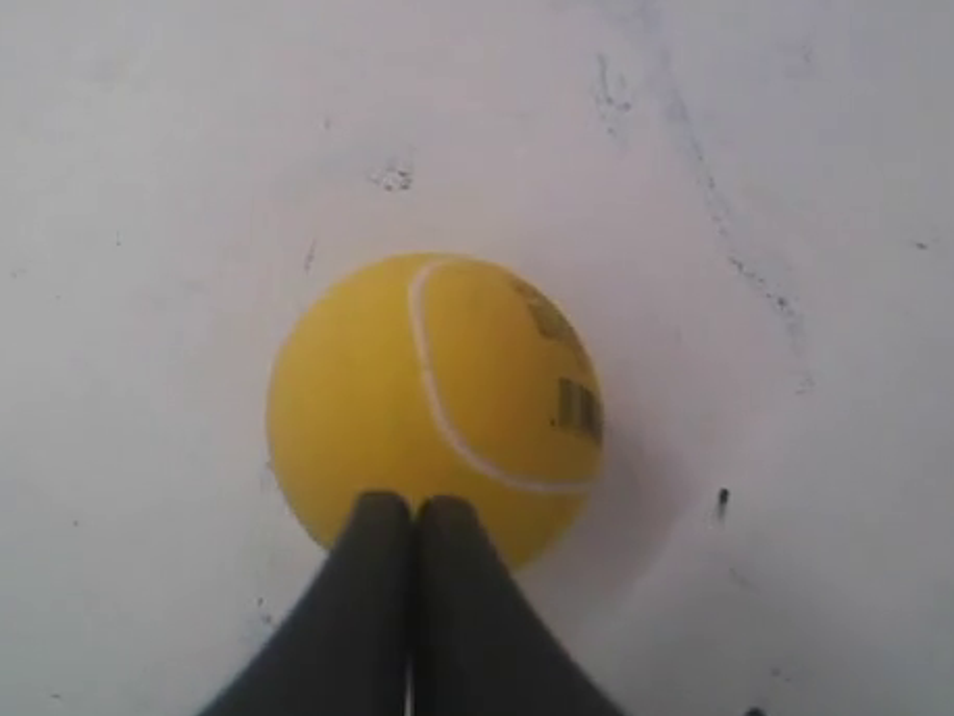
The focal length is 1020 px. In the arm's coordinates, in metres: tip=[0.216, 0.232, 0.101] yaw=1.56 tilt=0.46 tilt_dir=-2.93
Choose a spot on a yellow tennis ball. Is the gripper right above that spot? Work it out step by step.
Yellow tennis ball: at (432, 377)
Going straight down, the gripper lands at: (450, 498)
Error right in the picture ≈ 0.000 m
Error up in the picture ≈ 0.023 m
Picture right, in the arm's axes = (cos(yaw), sin(yaw)) = (cos(1.56), sin(1.56)) = (0.011, 1.000)
Picture up, in the arm's axes = (-sin(yaw), cos(yaw)) = (-1.000, 0.011)
Move = error right × picture right + error up × picture up = 0.000 × (0.011, 1.000) + 0.023 × (-1.000, 0.011) = (-0.023, 0.000) m
Target = tip + move = (0.216, 0.232) + (-0.023, 0.000) = (0.193, 0.232) m
Length of the move = √((-0.023)² + 0.000²) = 0.023 m
Lined up (within 0.02 m)? 0.023 ≥ 0.02, so no
